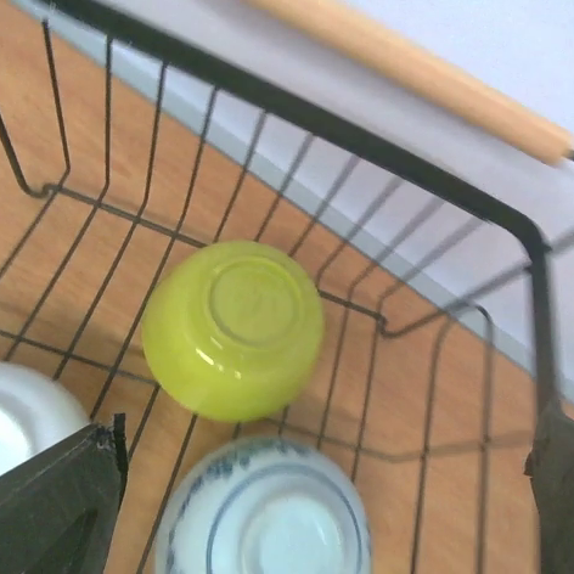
Determine the physical width of the glossy yellow-green bowl at x=234, y=324. Tell me briefly. Answer: Maybe 104 mm.
How far away from the viewer does the glossy yellow-green bowl at x=234, y=324 sit? Tell me briefly. Answer: The depth is 259 mm.
Work out how far the white bowl at x=266, y=506 is from the camera's viewpoint. Tell me briefly. Answer: The depth is 222 mm.
